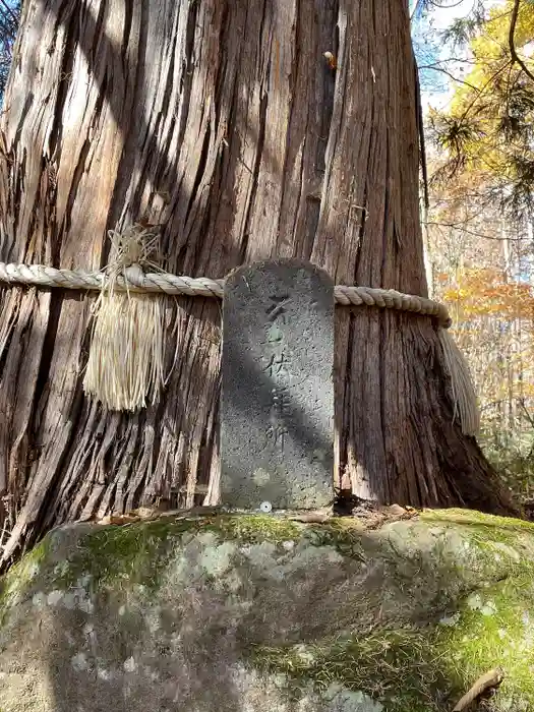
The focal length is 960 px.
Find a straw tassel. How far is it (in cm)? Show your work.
Position in the image: (126, 330)
Opposite edges: (122, 409), (134, 226)
Apparent size = sqrt((134 - 122)**2 + (409 - 226)**2) = 183 px
Physical size ~ 35.0 cm
Distance = focal length * physical size / apparent size = 960 * 35.0 / 183 = 183.6 cm
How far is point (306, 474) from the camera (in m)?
1.684
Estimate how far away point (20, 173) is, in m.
1.965
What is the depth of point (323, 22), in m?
2.053
